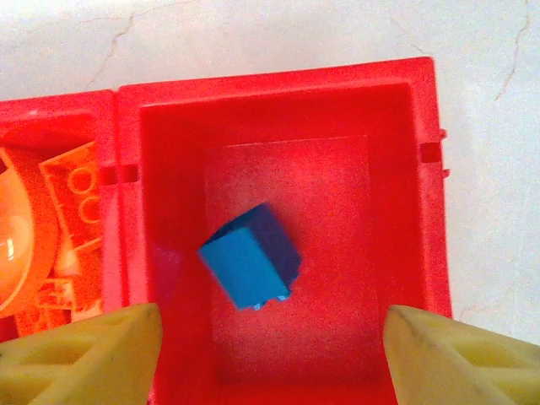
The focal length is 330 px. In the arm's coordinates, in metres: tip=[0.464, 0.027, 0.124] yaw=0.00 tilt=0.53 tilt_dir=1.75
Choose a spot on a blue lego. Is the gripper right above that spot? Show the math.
Blue lego: at (251, 256)
Spot straight below the gripper: (284, 285)
Offset right in the image ≈ -0.015 m
Offset up in the image ≈ 0.013 m
Image right, in the arm's axes = (cos(yaw), sin(yaw)) = (cos(0.00), sin(0.00)) = (1.000, 0.000)
Image up, in the arm's axes = (-sin(yaw), cos(yaw)) = (0.000, 1.000)
Move = offset right * image right + offset up * image up = -0.015 * (1.000, 0.000) + 0.013 * (0.000, 1.000) = (-0.015, 0.013) m
New position = tip + move = (0.464, 0.027) + (-0.015, 0.013) = (0.449, 0.040) m
Distance to move = sqrt((-0.015)^2 + 0.013^2) = 0.01985 m
Lined up (within 0.02 m)? 0.01985 < 0.02, so yes
